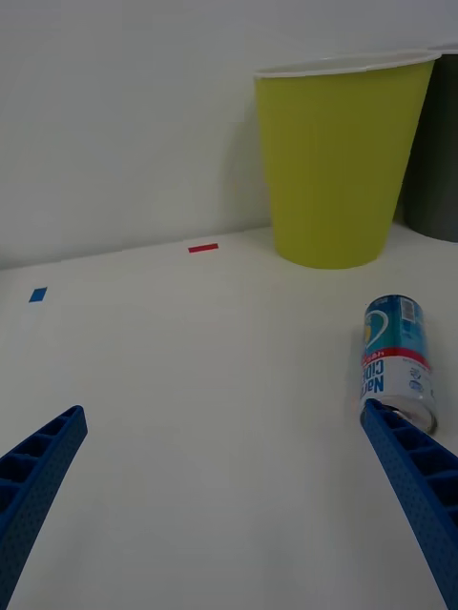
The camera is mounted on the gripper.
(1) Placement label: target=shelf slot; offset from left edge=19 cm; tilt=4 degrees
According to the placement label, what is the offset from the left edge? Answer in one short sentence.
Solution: The offset from the left edge is 19 cm.
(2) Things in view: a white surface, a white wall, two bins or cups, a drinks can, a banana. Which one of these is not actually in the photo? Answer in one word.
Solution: Banana
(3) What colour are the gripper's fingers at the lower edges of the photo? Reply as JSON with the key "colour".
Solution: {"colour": "blue"}
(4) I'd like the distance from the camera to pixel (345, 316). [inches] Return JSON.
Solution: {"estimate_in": 16.2}
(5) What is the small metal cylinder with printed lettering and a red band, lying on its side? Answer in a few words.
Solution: A drinks can
